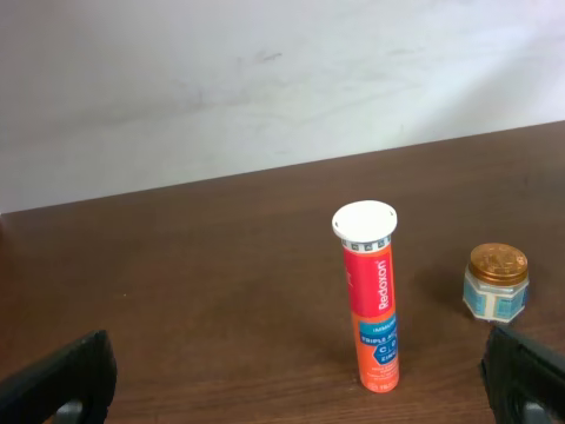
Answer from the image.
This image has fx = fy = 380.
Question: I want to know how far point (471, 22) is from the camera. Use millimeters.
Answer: 521

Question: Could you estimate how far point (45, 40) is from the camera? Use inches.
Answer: 22.2

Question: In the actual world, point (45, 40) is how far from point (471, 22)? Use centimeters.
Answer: 60.9

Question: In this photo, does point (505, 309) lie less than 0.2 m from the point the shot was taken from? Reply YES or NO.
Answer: NO.

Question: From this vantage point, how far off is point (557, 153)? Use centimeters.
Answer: 49.2

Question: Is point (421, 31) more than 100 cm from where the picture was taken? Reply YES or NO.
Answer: NO.

